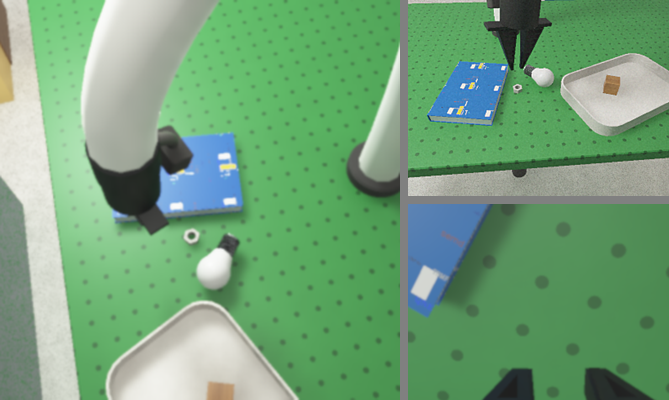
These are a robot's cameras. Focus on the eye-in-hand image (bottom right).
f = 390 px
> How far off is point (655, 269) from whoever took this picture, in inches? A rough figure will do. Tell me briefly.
The estimated depth of point (655, 269) from the camera is 8 inches.
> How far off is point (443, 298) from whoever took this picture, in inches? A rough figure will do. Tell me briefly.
The estimated depth of point (443, 298) from the camera is 8 inches.
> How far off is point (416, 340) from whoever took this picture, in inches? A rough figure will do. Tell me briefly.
The estimated depth of point (416, 340) from the camera is 9 inches.
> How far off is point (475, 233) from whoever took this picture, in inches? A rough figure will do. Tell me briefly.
The estimated depth of point (475, 233) from the camera is 8 inches.
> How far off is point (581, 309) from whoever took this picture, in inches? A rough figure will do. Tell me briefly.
The estimated depth of point (581, 309) from the camera is 8 inches.
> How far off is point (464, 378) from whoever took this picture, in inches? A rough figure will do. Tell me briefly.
The estimated depth of point (464, 378) from the camera is 9 inches.
